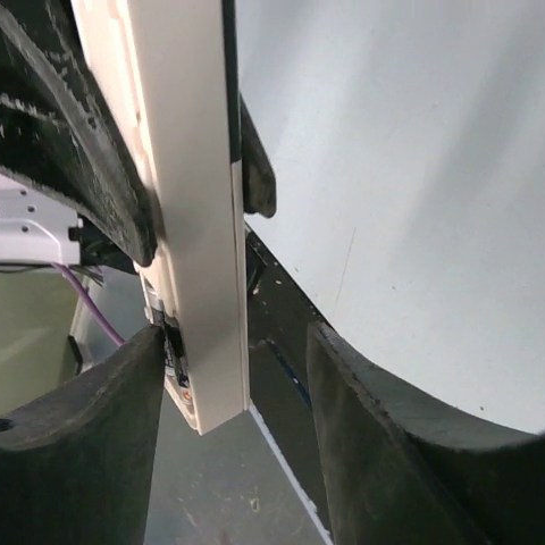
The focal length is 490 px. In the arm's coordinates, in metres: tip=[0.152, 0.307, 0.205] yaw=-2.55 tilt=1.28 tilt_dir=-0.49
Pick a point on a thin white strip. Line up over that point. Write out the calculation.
Thin white strip: pixel (259, 419)
Spot straight below the gripper: (543, 333)
Gap right in the picture: about -0.247 m
Gap up in the picture: about -0.076 m
Picture right, in the arm's axes = (cos(yaw), sin(yaw)) = (cos(-2.55), sin(-2.55)) = (-0.830, -0.558)
Picture up, in the arm's axes = (-sin(yaw), cos(yaw)) = (0.558, -0.830)
Move = gap right * picture right + gap up * picture up = -0.247 * (-0.830, -0.558) + (-0.076) * (0.558, -0.830) = (0.163, 0.201) m
Target = tip + move = (0.152, 0.307) + (0.163, 0.201) = (0.315, 0.508) m
Distance to move = sqrt(0.163^2 + 0.201^2) = 0.259 m
Already lined up (within 0.02 m)? 0.259 >= 0.02, so no
